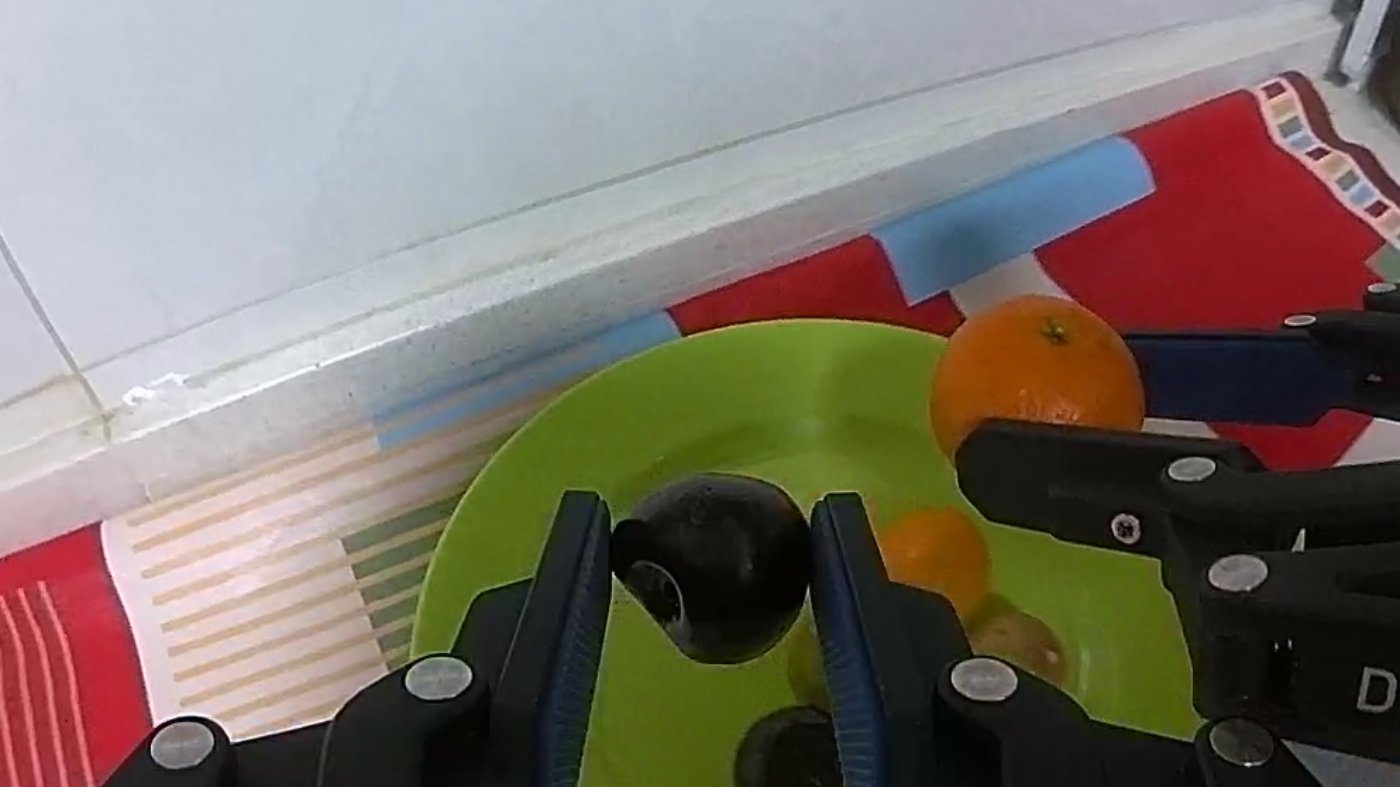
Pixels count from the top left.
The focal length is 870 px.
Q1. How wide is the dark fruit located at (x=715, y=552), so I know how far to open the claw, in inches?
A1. I'd estimate 1.0 in.

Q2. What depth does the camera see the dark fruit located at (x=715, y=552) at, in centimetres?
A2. That's 11.1 cm.

